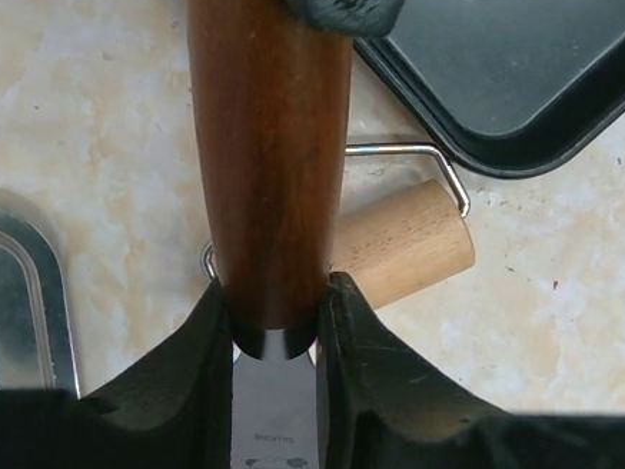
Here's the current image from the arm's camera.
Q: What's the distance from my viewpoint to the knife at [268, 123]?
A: Approximately 0.09 m.
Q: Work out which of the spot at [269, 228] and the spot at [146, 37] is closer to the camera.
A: The spot at [269, 228].
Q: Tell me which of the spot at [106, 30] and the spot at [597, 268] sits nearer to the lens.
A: The spot at [106, 30].
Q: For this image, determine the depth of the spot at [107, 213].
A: Approximately 0.27 m.
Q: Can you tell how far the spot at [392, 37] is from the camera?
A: Approximately 0.26 m.
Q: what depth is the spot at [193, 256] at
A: Approximately 0.28 m.
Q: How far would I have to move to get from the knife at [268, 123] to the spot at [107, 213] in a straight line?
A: Approximately 0.20 m.
